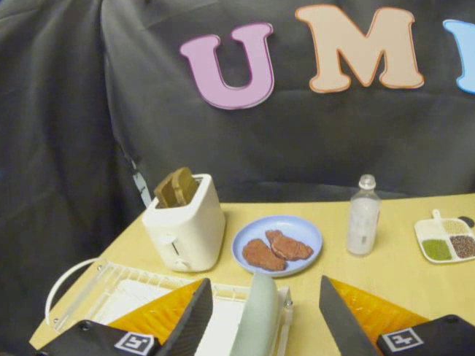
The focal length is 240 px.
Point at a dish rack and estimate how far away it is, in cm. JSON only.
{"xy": [128, 286], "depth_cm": 43.1}
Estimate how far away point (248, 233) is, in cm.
58.1
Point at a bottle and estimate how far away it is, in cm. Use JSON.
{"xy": [364, 202], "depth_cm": 42.1}
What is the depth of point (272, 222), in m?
0.612
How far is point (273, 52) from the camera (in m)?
0.601
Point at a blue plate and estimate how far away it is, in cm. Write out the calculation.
Pixel: (296, 227)
Edges: (231, 246), (322, 246)
Size in pixels = 322 − 231 = 91 px
Actual size ≈ 20.6 cm
Depth = focal length × actual size / size in pixels = 240 × 20.6 / 91 = 54.3 cm
